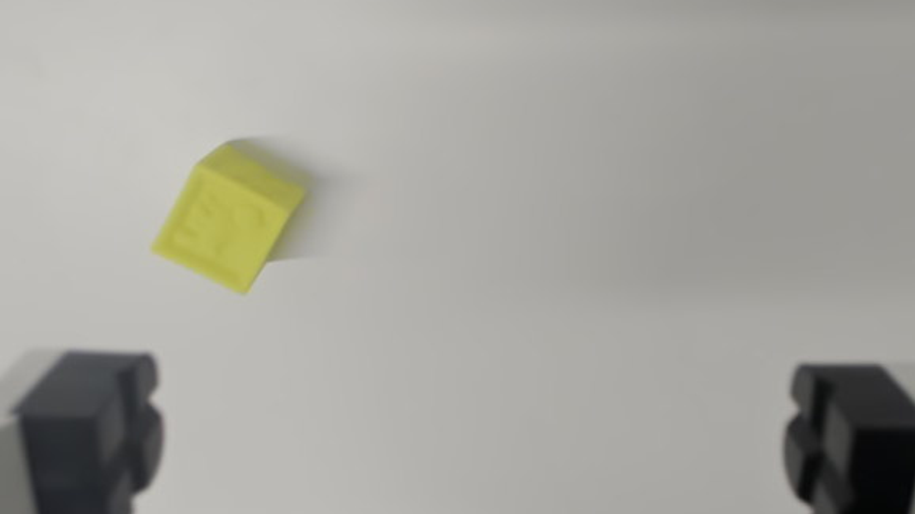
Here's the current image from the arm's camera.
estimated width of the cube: 53 millimeters
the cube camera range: 420 millimeters
